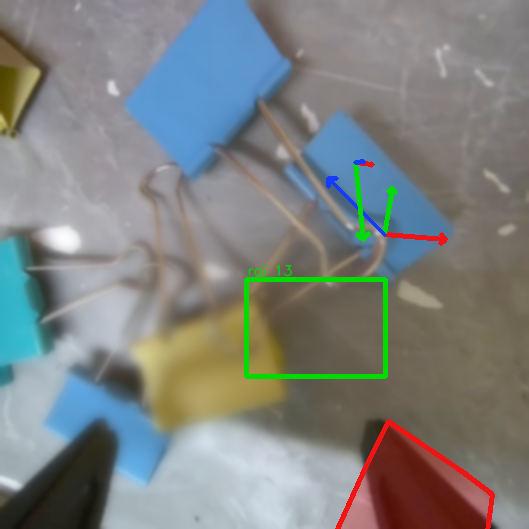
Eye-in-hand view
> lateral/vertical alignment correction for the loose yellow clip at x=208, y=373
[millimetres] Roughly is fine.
10 millimeters left, 7 millimeters up
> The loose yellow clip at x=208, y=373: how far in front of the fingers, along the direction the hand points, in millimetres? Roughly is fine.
17 millimeters
